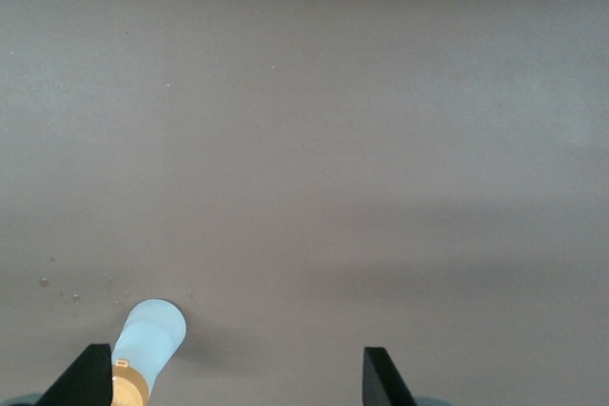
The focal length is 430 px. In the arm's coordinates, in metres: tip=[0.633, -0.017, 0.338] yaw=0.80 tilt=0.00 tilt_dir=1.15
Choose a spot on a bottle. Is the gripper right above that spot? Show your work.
Bottle: at (147, 355)
Spot straight below the gripper: (256, 218)
Error right in the image ≈ -0.106 m
Error up in the image ≈ -0.114 m
Image right, in the arm's axes = (cos(yaw), sin(yaw)) = (cos(0.80), sin(0.80)) = (0.697, 0.717)
Image up, in the arm's axes = (-sin(yaw), cos(yaw)) = (-0.717, 0.697)
Move = error right × image right + error up × image up = -0.106 × (0.697, 0.717) + (-0.114) × (-0.717, 0.697) = (0.008, -0.155) m
New position = tip + move = (0.633, -0.017) + (0.008, -0.155) = (0.641, -0.172) m
Length of the move = √(0.008² + (-0.155)²) = 0.155 m
Lined up (within 0.02 m)? 0.155 ≥ 0.02, so no
